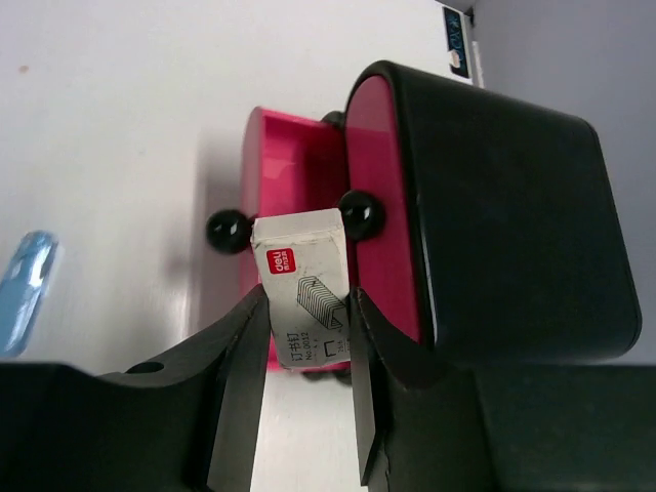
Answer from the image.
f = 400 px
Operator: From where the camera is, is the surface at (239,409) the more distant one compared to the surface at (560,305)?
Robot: Nope
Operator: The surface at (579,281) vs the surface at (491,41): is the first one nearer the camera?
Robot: Yep
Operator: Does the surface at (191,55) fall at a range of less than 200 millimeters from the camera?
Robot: Nope
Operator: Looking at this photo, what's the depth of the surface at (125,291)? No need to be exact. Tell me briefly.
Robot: 303 millimeters or so.
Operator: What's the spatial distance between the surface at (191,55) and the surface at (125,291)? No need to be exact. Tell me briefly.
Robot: Looks like 226 millimeters.
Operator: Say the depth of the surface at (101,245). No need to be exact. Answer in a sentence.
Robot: That's 303 millimeters.
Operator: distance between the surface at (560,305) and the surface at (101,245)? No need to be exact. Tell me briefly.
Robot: About 319 millimeters.
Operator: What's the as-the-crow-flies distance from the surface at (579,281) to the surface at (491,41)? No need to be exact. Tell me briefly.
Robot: ~461 millimeters
